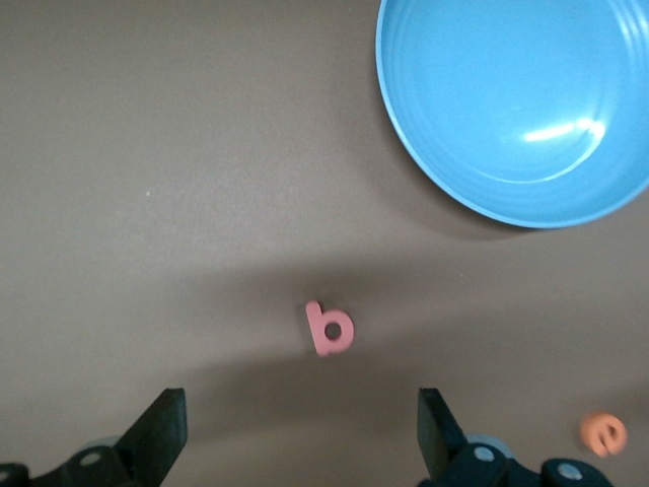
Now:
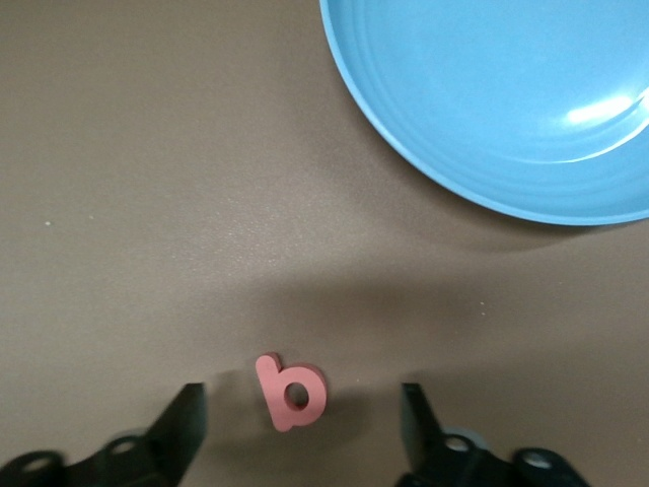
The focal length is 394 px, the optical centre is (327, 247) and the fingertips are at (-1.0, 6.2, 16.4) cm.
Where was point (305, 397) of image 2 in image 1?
[339, 332]
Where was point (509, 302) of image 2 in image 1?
[479, 275]
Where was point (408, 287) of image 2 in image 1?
[413, 261]
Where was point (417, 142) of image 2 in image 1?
[428, 158]
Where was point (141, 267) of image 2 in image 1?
[221, 232]
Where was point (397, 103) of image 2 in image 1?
[417, 128]
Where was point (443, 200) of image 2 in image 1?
[441, 200]
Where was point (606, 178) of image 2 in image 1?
[550, 195]
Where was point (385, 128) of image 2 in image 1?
[410, 144]
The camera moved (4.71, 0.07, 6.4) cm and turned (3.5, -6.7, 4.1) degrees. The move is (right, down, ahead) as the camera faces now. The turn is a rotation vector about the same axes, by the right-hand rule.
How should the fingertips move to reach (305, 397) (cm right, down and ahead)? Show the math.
Same point in image 1: (339, 332)
Lens distortion: small
With the camera's turn undone = (339, 332) rotated by (-3.5, 6.7, -4.1) degrees = (393, 356)
Disparity in x = 393 - 305 = 88 px
Pixels from centre = 393 - 327 = 66 px
Depth = (focal length * move right - pixels from centre * move ahead) / disparity = (394 * 4.71 - 66 * 6.4) / 88 = (1855.74 - 422.4) / 88 = 1433.34 / 88 = 16.3 cm
Right of the camera = (x - centre x) * depth / focal length = (305 - 327) * 16.3 / 394 = -0.9 cm
Down from the camera = (y - centre y) * depth / focal length = (397 - 247) * 16.3 / 394 = 6.2 cm
Offset = (right, down, depth) - fingertips = (-0.9, 6.2, 16.3) - (-1.0, 6.2, 16.4) = (0.1, 0.0, -0.1) cm
Would closing now pinch that exact spot? yes
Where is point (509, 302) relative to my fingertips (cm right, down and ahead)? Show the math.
Same point in image 1: (479, 275)
Lens distortion: small
With the camera's turn undone = (479, 275) rotated by (-3.5, 6.7, -4.1) degrees = (538, 288)
Disparity in x = 538 - 509 = 29 px
Pixels from centre = 538 - 327 = 211 px
Depth = (focal length * move right - pixels from centre * move ahead) / disparity = (394 * 4.71 - 211 * 6.4) / 29 = (1855.74 - 1350.4) / 29 = 505.34 / 29 = 17.4 cm
Right of the camera = (x - centre x) * depth / focal length = (509 - 327) * 17.4 / 394 = 8.0 cm
Down from the camera = (y - centre y) * depth / focal length = (302 - 247) * 17.4 / 394 = 2.4 cm
Offset = (right, down, depth) - fingertips = (8.0, 2.4, 17.4) - (-1.0, 6.2, 16.4) = (9.0, -3.8, 1.0) cm
Would closing now pinch that exact spot? no
